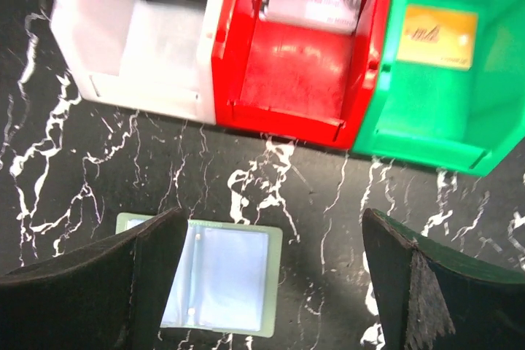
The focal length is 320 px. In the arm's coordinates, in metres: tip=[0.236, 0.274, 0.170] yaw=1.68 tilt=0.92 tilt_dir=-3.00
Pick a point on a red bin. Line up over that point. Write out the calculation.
Red bin: pixel (292, 119)
Where the gripper would land: (285, 203)
Error right in the image ≈ 0.009 m
Error up in the image ≈ 0.070 m
Image right, in the arm's axes = (cos(yaw), sin(yaw)) = (cos(1.68), sin(1.68)) = (-0.109, 0.994)
Image up, in the arm's axes = (-sin(yaw), cos(yaw)) = (-0.994, -0.109)
Move = error right × image right + error up × image up = 0.009 × (-0.109, 0.994) + 0.070 × (-0.994, -0.109) = (-0.071, 0.001) m
Goal = tip + move = (0.236, 0.274) + (-0.071, 0.001) = (0.165, 0.275) m
Length of the move = √((-0.071)² + 0.001²) = 0.071 m
Lined up to begin with (within 0.02 m)? 0.071 ≥ 0.02, so no
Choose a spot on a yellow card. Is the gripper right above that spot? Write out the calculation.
Yellow card: pixel (436, 36)
Where the gripper would land: (285, 203)
Error right in the image ≈ 0.147 m
Error up in the image ≈ 0.160 m
Image right, in the arm's axes = (cos(yaw), sin(yaw)) = (cos(1.68), sin(1.68)) = (-0.109, 0.994)
Image up, in the arm's axes = (-sin(yaw), cos(yaw)) = (-0.994, -0.109)
Move = error right × image right + error up × image up = 0.147 × (-0.109, 0.994) + 0.160 × (-0.994, -0.109) = (-0.175, 0.129) m
Goal = tip + move = (0.236, 0.274) + (-0.175, 0.129) = (0.061, 0.403) m
Length of the move = √((-0.175)² + 0.129²) = 0.217 m
Lined up (within 0.02 m)? 0.217 ≥ 0.02, so no
